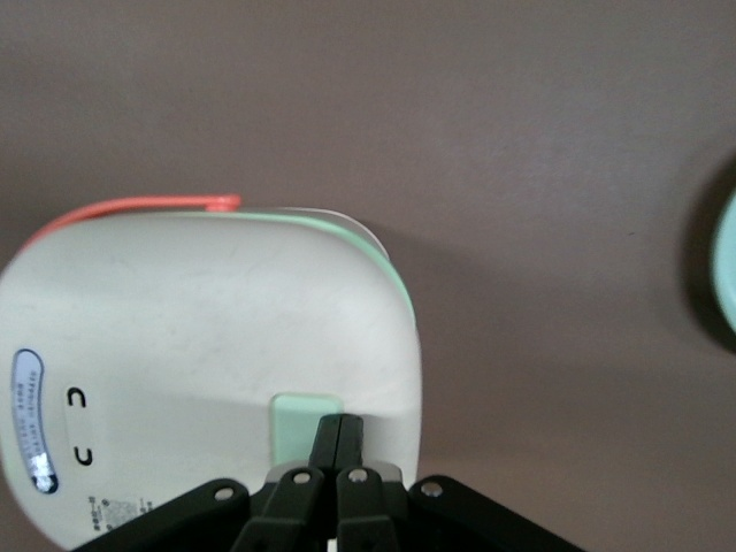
Q1. Need the farther of the small mint-green button at (297, 415) and the surface at (255, 201) from the camera.
A1. surface at (255, 201)

Q2. Tell me how far into the scene the surface at (472, 505) sits, measured from the camera. Give it in millimeters. Roughly is fine. Digits only.
A2. 95

Q3. How do the surface at (397, 431) and the surface at (650, 508) compare, which is closer to the camera?
A3. surface at (397, 431)

Q4. What is the distance between the camera and the surface at (437, 422), in millimeters? Roughly is fine. Digits only.
A4. 378

Q5. Tell me how far into the scene the surface at (83, 136) sits, measured from the camera. Give it in millimeters. Roughly is fine. Digits only.
A5. 333

Q6. What depth does the camera see the surface at (595, 204) at, in millimeters? Roughly is fine. Digits only.
A6. 347

